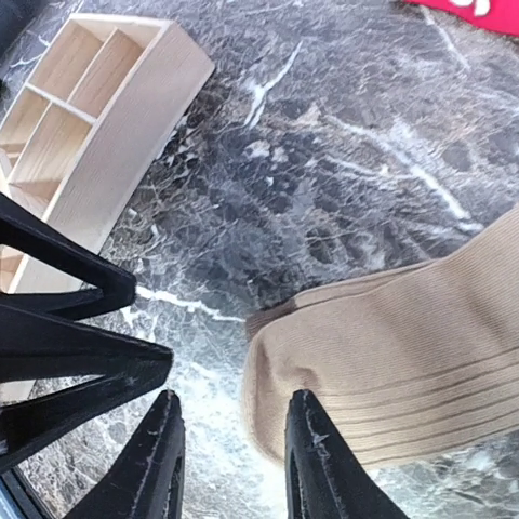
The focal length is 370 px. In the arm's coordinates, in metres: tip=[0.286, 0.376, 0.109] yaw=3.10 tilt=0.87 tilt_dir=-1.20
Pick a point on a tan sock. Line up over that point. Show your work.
Tan sock: at (440, 359)
Going straight down, the gripper lands at: (324, 357)
Offset right in the picture ≈ 0.054 m
Offset up in the picture ≈ -0.002 m
Picture right, in the arm's axes = (cos(yaw), sin(yaw)) = (cos(3.10), sin(3.10)) = (-0.999, 0.042)
Picture up, in the arm's axes = (-sin(yaw), cos(yaw)) = (-0.042, -0.999)
Move = offset right × picture right + offset up × picture up = 0.054 × (-0.999, 0.042) + (-0.002) × (-0.042, -0.999) = (-0.054, 0.004) m
Target = tip + move = (0.286, 0.376) + (-0.054, 0.004) = (0.232, 0.380) m
Length of the move = √((-0.054)² + 0.004²) = 0.054 m
Lined up before moving (within 0.02 m)? 0.054 ≥ 0.02, so no
